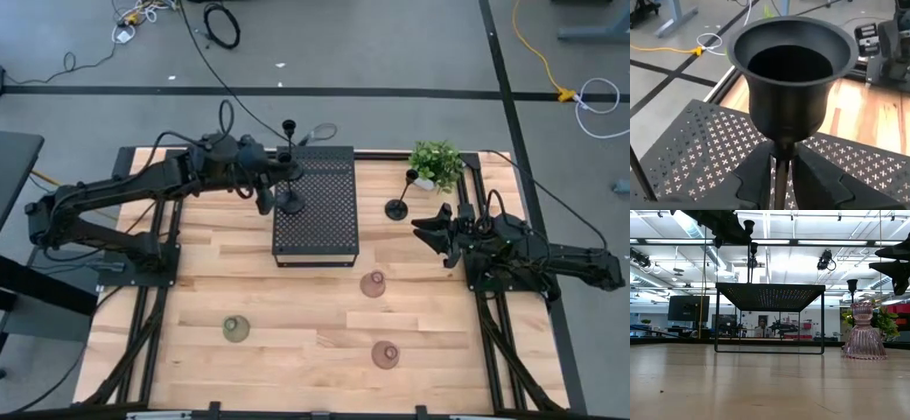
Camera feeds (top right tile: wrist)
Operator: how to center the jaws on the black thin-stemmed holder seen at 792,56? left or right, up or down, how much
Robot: Shift 2 millimetres right and 43 millimetres up.
